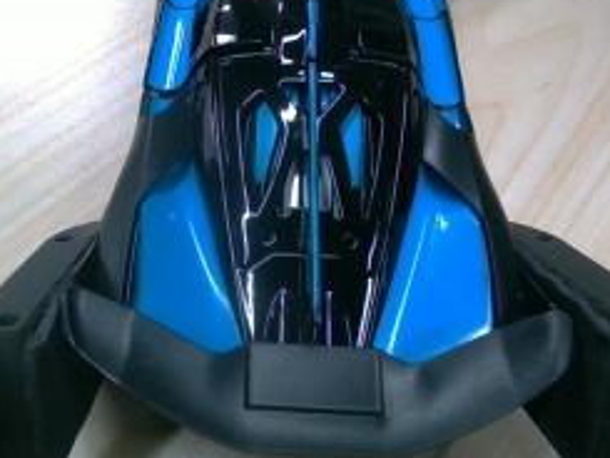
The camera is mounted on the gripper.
lens-to-point (586, 38) distance = 16 centimeters
point (65, 128) vs point (185, 168) nearer camera = point (185, 168)
spatial distance point (65, 128) to point (78, 222) = 3 centimeters
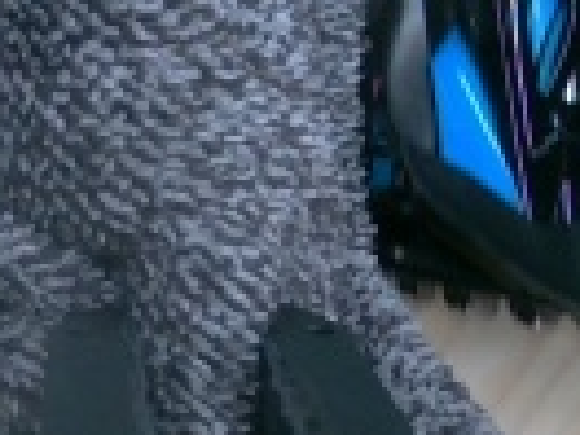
lens-to-point (41, 134) distance = 9 centimeters
point (191, 239) vs point (569, 235) nearer camera = point (191, 239)
spatial distance point (547, 287) to point (41, 134) = 7 centimeters
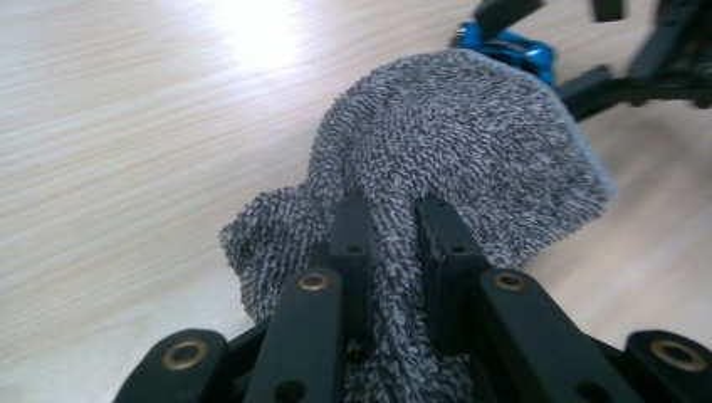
lens-to-point (56, 73) distance = 21 centimeters
point (59, 86) vs point (26, 366) nearer camera = point (26, 366)
spatial distance point (66, 39) to point (56, 73) = 3 centimeters
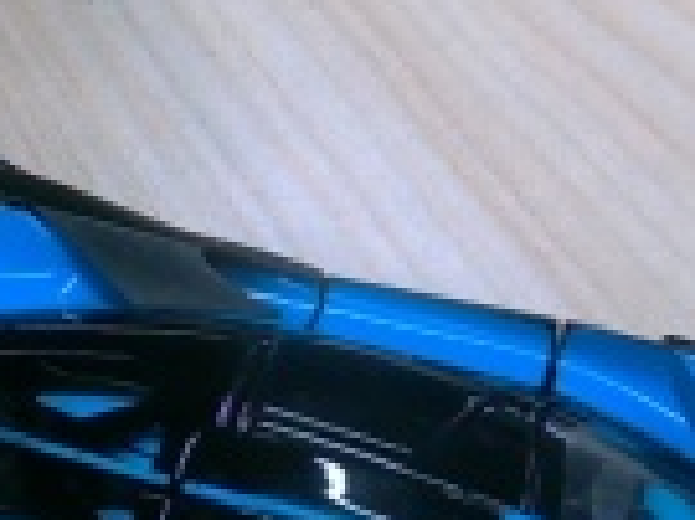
lens-to-point (321, 517) distance = 10 centimeters
point (141, 157) vs point (84, 429) nearer camera = point (84, 429)
spatial distance point (321, 517) to point (692, 146) = 9 centimeters
